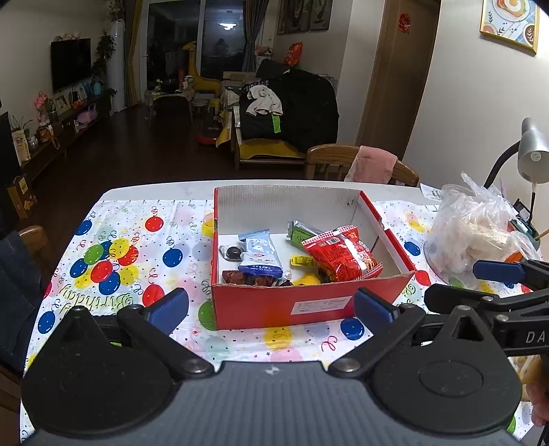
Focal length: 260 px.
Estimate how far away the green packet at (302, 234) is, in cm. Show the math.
True span ≈ 4.8 cm
Edge pixels: (297, 247), (307, 224)
Span in pixels = √((307 − 297)² + (247 − 224)²) = 25 px
Distance = focal length × true span ÷ span in pixels = 260 × 4.8 ÷ 25 = 49.9 cm
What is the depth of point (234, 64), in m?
4.02
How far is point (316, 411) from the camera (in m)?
0.04
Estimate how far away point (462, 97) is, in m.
0.80
